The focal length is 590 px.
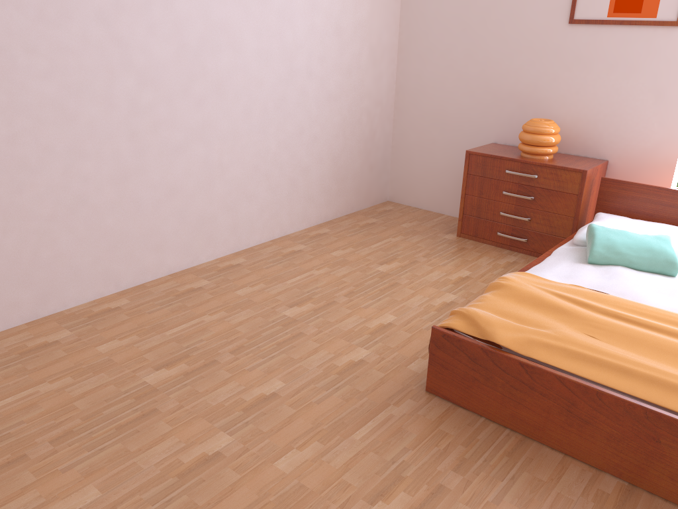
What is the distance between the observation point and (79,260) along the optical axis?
2.96 meters

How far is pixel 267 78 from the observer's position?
363 centimetres

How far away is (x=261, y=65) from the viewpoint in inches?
140

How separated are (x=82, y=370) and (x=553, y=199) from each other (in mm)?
2849

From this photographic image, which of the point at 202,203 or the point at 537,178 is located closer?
the point at 202,203

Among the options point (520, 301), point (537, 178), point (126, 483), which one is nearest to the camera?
point (126, 483)

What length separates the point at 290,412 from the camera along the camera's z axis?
2.24 metres

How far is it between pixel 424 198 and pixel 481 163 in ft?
2.94

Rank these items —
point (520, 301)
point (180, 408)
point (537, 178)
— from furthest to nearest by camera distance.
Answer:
point (537, 178), point (520, 301), point (180, 408)

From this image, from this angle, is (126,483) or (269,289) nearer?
(126,483)

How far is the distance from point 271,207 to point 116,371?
1748 mm

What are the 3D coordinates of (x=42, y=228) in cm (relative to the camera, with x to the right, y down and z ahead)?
(-140, -12, 277)

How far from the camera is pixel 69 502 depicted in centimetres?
179

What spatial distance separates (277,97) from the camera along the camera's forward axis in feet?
12.2

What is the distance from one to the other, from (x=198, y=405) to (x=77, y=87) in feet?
5.21

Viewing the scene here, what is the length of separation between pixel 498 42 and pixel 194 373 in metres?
3.06

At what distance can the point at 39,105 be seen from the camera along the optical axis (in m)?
2.62

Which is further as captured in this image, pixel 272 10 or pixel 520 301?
pixel 272 10

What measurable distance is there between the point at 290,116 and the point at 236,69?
1.79 feet

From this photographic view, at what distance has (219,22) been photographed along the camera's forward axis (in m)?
3.25

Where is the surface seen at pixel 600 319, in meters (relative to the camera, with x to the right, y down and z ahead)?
(1.02, 0.25, 2.30)

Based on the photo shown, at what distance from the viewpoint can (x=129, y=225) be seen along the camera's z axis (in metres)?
3.13

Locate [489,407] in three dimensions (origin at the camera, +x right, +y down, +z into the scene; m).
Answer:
(0.57, 0.58, 2.22)
